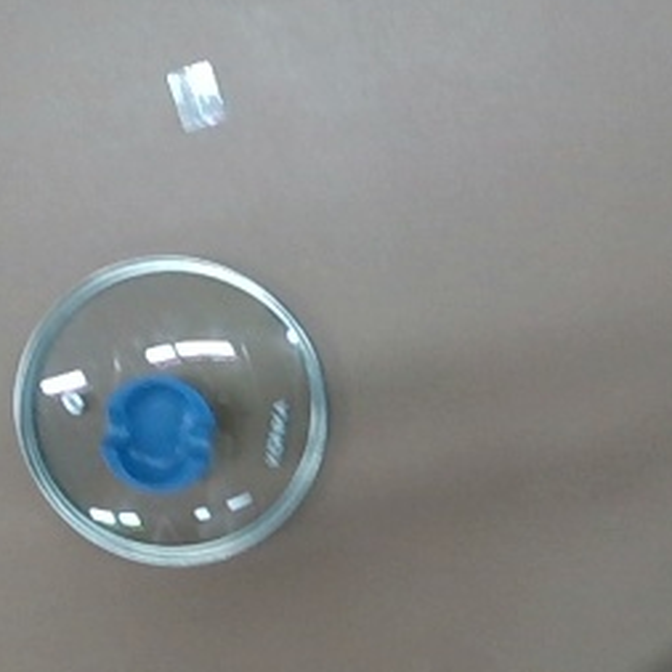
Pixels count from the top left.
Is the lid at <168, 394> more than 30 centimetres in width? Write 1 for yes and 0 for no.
0

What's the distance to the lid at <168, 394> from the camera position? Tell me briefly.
Estimated at 52.1 centimetres.

